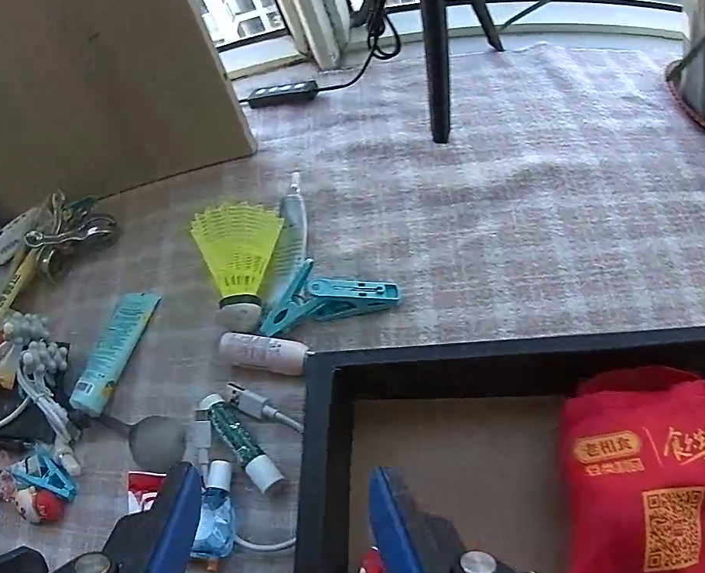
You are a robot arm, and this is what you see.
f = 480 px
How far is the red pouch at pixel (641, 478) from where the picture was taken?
168 mm.
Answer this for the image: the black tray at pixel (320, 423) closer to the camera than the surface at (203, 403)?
Yes
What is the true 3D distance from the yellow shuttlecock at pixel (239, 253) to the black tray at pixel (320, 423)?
Estimated: 132 mm.
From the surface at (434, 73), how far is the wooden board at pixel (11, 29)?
approx 343 mm
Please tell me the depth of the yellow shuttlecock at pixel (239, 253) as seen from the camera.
Somewhere near 299 mm.
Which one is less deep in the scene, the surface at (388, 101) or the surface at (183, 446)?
That would be the surface at (183, 446).
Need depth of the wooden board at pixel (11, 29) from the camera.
The camera is 277 mm from the wooden board at pixel (11, 29).
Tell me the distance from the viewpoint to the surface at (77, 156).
Looks like 379 mm.
